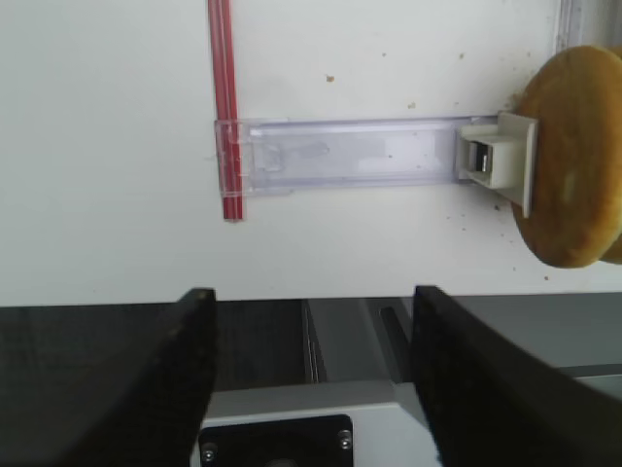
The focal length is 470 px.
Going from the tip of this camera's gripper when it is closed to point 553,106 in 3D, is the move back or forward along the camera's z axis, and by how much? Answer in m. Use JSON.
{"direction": "forward", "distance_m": 0.069}

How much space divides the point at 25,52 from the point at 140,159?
0.071 meters

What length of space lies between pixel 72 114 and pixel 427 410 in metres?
0.218

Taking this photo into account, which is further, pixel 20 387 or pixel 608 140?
pixel 20 387

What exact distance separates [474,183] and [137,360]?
0.691 feet

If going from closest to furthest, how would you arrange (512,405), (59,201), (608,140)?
(512,405) → (608,140) → (59,201)

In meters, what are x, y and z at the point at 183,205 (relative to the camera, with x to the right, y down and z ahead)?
(-0.068, -0.003, 0.252)

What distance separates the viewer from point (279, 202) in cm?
25.3

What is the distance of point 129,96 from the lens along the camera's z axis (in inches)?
9.28

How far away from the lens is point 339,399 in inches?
10.51

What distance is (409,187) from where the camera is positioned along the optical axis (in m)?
0.253

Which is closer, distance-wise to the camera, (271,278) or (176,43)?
(176,43)

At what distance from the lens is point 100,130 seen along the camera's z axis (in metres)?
0.240

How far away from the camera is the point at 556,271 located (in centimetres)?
27.0

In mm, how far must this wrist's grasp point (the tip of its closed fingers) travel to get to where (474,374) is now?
50

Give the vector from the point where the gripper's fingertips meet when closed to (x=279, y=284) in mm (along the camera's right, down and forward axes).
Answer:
(-19, 13, 146)

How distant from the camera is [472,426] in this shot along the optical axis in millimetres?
72

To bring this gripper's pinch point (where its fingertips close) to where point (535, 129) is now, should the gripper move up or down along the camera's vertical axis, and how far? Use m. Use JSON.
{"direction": "up", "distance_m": 0.061}

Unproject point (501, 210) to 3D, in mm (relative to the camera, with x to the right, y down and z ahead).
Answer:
(102, 0, 259)

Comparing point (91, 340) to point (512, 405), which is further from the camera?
point (91, 340)

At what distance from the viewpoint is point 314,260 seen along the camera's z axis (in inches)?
10.36

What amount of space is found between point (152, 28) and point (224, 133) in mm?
58

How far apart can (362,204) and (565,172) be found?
0.331 feet

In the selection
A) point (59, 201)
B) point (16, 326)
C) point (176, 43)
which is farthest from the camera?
point (16, 326)

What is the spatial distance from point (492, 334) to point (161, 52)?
0.201m

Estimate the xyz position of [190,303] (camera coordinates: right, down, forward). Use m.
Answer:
(-0.027, 0.020, 0.106)

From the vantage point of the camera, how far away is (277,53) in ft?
0.761
